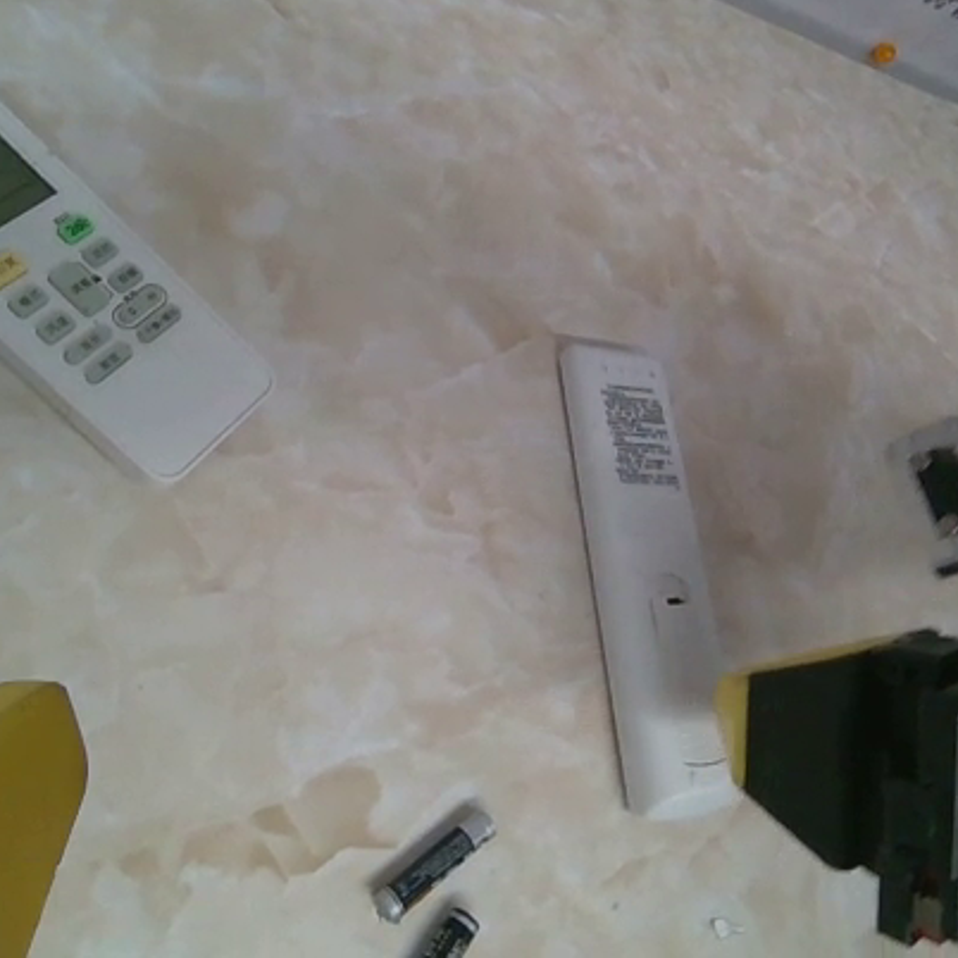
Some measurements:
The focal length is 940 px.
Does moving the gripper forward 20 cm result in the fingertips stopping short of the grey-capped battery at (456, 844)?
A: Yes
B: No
B: No
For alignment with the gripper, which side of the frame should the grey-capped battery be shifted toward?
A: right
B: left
A: right
